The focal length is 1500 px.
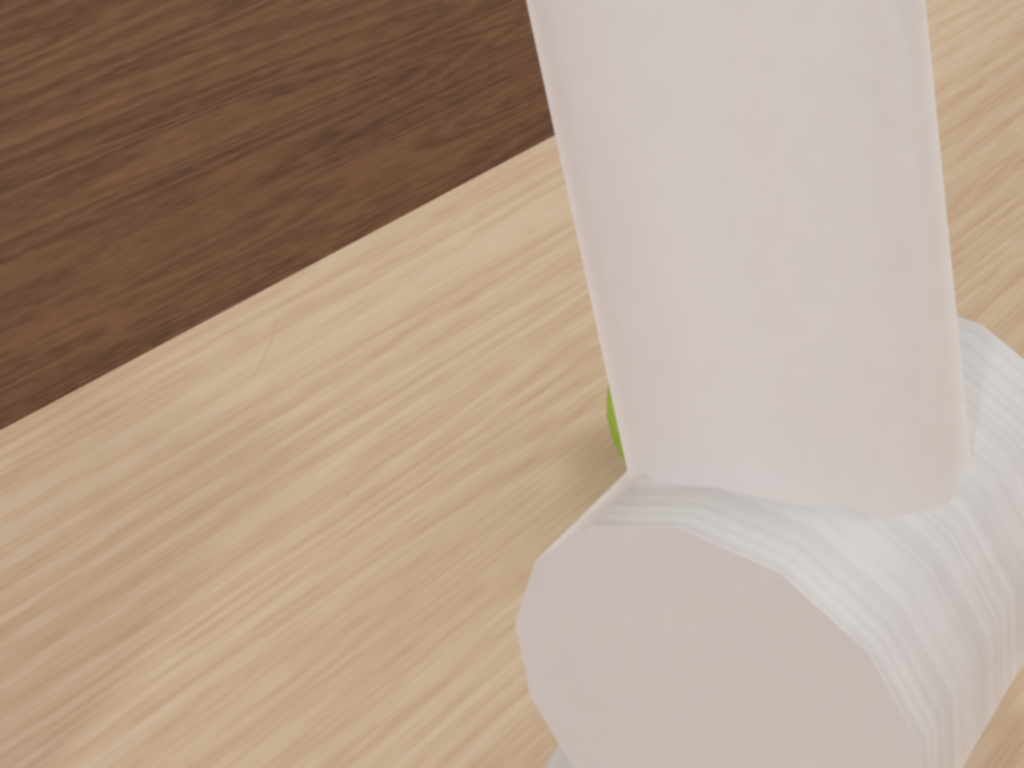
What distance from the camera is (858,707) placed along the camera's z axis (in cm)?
21.3

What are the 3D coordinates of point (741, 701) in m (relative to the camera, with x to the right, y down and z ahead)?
(0.035, 0.048, 0.227)

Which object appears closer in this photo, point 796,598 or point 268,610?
point 796,598

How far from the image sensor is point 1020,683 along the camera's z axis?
37.9 centimetres

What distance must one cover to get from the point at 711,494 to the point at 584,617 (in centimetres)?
3.2

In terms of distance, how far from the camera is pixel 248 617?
39.1 centimetres

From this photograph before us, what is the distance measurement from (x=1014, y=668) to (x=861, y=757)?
39 millimetres

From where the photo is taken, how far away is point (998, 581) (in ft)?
0.763

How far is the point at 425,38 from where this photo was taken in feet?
3.093

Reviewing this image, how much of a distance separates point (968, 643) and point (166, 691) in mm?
215

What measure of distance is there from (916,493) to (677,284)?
51mm

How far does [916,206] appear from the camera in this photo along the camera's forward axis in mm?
210

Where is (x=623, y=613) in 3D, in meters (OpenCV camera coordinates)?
(0.017, 0.036, 0.233)

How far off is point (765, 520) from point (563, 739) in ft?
0.209

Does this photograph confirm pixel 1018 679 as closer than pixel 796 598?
No

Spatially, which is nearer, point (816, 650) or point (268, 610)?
point (816, 650)

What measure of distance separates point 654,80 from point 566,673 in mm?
102

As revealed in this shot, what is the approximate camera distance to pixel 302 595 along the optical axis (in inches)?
15.69

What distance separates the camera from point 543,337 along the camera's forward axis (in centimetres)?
50.0

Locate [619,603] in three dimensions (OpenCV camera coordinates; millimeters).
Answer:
(17, 34, 232)

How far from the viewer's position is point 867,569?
0.216 metres
